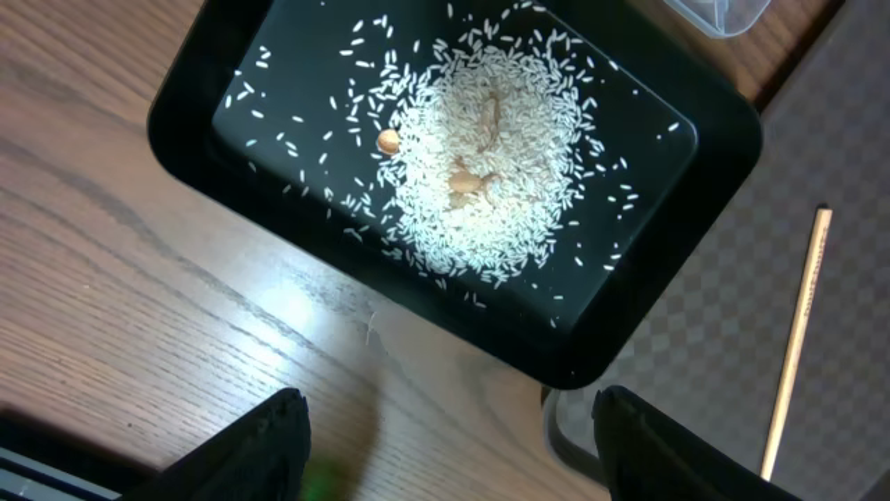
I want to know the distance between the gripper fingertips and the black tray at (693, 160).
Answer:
About 25.2 centimeters straight-line.
